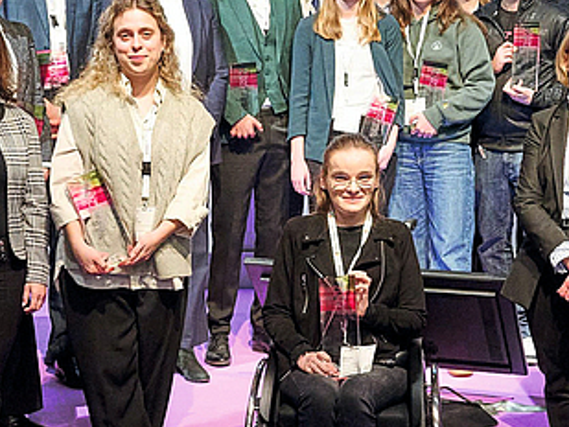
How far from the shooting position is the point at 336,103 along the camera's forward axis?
15.1 ft

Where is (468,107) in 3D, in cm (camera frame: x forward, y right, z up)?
(463, 67, 39)

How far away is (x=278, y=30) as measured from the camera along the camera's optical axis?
491 cm

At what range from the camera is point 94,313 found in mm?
3660

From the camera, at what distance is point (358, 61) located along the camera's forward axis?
15.0 ft

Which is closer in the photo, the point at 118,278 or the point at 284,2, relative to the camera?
the point at 118,278

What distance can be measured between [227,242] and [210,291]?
0.68 feet

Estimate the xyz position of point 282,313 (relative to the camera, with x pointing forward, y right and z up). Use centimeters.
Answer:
(355, 0, -28)

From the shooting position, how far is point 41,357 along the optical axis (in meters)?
5.30

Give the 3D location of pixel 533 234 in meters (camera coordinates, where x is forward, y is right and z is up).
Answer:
(3.69, 0.73, -0.06)

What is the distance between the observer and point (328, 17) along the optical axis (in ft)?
15.0

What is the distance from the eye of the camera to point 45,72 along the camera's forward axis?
4.40 meters

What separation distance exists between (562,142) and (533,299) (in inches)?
18.4

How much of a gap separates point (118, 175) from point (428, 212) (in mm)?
1498

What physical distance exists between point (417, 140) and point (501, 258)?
610mm

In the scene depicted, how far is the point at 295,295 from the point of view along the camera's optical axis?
355cm

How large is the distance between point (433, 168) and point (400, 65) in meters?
0.40

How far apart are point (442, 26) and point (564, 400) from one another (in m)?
1.58

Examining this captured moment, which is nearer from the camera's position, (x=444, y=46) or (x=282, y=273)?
(x=282, y=273)

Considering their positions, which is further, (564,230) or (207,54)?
(207,54)

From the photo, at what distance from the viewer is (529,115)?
15.6ft
